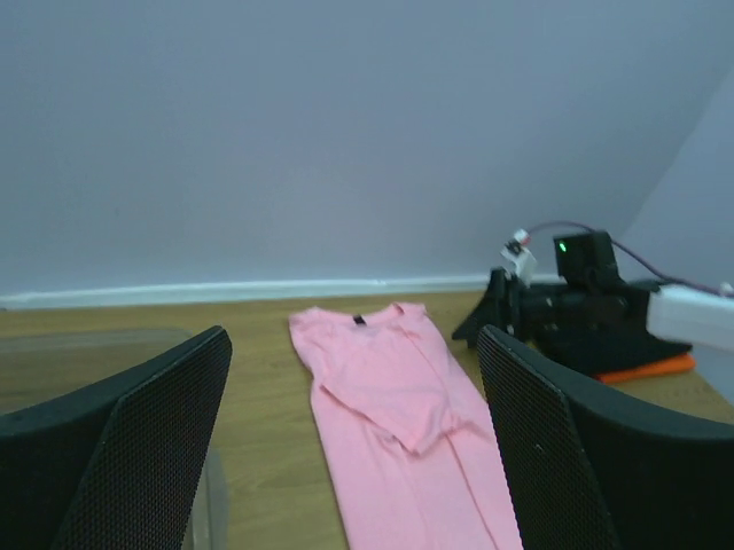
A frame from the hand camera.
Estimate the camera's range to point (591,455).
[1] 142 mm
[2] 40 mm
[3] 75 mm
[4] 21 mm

[3] 75 mm

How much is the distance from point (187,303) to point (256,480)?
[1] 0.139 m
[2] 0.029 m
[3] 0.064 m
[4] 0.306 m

[4] 0.306 m

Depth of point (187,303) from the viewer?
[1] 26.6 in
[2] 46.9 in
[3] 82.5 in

[1] 26.6 in

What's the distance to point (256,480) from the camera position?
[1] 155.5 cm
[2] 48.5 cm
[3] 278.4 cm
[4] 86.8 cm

[2] 48.5 cm

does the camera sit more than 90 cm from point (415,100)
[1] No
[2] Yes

[1] No

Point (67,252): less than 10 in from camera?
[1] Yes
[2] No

[2] No

